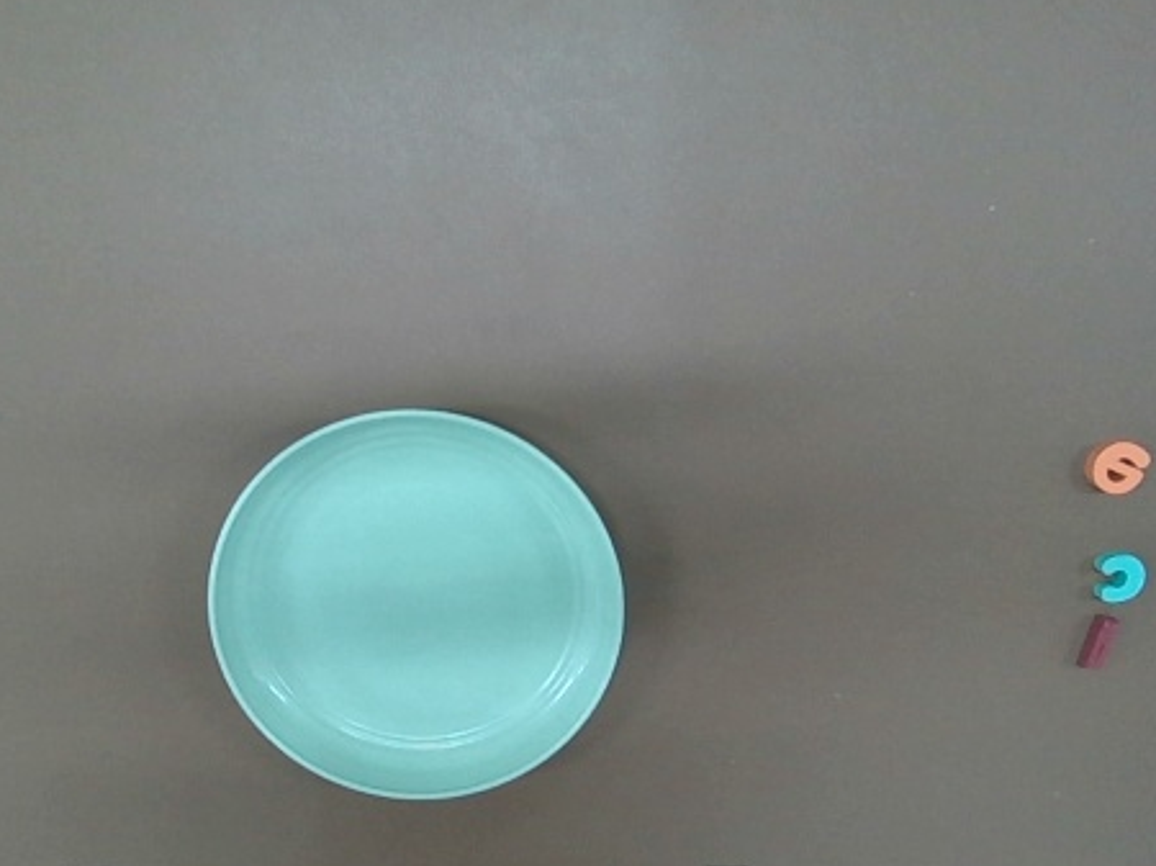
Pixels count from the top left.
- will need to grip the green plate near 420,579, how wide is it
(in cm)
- Roughly 19.7 cm
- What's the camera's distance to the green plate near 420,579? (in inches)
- Roughly 19.3 in
